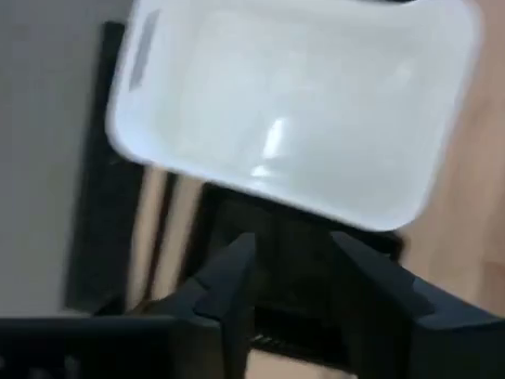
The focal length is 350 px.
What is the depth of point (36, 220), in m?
1.343
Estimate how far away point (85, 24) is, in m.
1.273
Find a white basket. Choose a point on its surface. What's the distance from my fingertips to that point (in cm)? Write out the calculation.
Where the fingertips would meet: at (290, 249), depth ≈ 11.0 cm
White basket: at (298, 97), depth ≈ 23.8 cm
Ahead = object depth - fingertip depth = 23.8 - 11.0 = 12.8 cm
Right of the fingertips ≈ 1.7 cm
Down from the fingertips ≈ -8.0 cm
Straight-line distance = √(ahead² + right² + down²) = √(12.8² + 1.7² + (-8.0)²) = 15.2 cm
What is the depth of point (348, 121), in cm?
22.6
